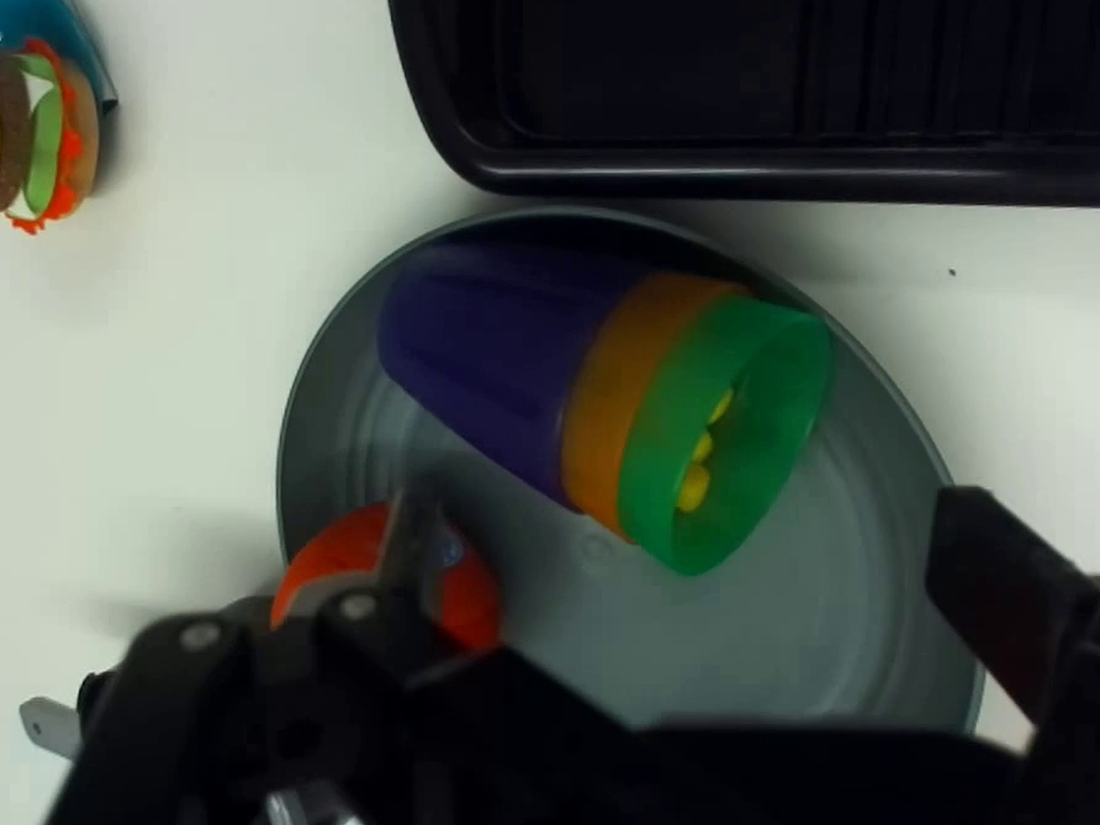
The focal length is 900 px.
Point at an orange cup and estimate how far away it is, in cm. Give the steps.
Location: (654, 316)
Edge pixels: (577, 506), (691, 275)
Size in pixels = √((691 - 577)² + (506 - 275)²) = 258 px
Real size ≈ 7.0 cm
Distance from the camera = focal length · real size / size in pixels = 900 · 7.0 / 258 = 24.4 cm
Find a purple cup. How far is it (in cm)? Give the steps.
Location: (495, 307)
Edge pixels: (466, 441), (531, 245)
Size in pixels = √((531 - 466)² + (441 - 245)²) = 206 px
Real size ≈ 6.2 cm
Distance from the camera = focal length · real size / size in pixels = 900 · 6.2 / 206 = 27.1 cm
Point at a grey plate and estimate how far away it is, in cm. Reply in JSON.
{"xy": [802, 634], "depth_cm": 29.4}
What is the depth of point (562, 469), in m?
0.247
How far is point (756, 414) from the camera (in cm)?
25.8
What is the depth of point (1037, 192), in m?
0.217
